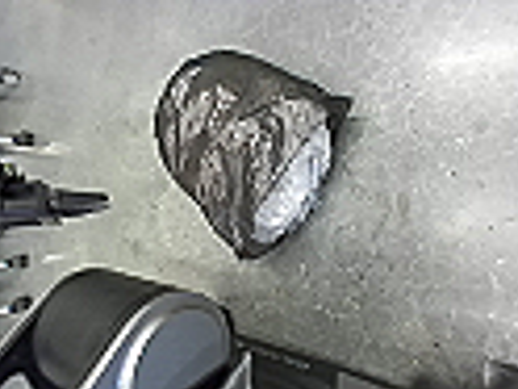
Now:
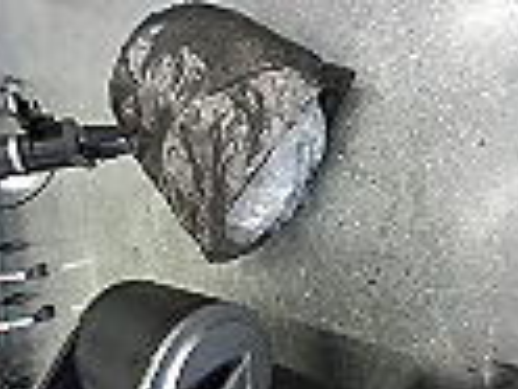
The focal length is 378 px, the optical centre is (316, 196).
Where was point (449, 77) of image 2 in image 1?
[432, 124]
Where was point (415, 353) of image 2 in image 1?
[393, 332]
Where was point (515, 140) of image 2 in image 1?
[478, 174]
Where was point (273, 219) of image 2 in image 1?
[291, 219]
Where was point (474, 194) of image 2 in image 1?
[446, 211]
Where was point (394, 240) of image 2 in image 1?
[383, 243]
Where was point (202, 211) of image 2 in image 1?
[233, 214]
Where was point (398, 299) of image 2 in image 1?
[383, 289]
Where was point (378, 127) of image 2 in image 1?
[376, 155]
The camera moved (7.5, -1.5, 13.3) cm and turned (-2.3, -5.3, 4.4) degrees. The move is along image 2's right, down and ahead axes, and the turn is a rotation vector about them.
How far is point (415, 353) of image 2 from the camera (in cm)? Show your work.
Same point in image 1: (393, 332)
Lens distortion: small
With the camera's turn undone = (393, 332) rotated by (2.3, 5.3, -4.4) degrees = (439, 311)
Shift in y = 311 − 353 = -42 px
Pixels from centre = 311 − 196 = 115 px
Depth = (focal length × move down − pixels from centre × move ahead) ÷ shift = (378 × (-1.5) − 115 × 13.3) ÷ (-42) = (-567 − 1529.5) ÷ (-42) = -2096.5 ÷ (-42) = 49.9 cm
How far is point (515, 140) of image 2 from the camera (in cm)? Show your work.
Same point in image 1: (478, 174)
Lens distortion: small
With the camera's turn undone = (478, 174) rotated by (2.3, 5.3, -4.4) degrees = (519, 143)
Shift in x = 519 − 515 = 4 px, too small to triangulate
Depth by eye ≈ 40.4 cm
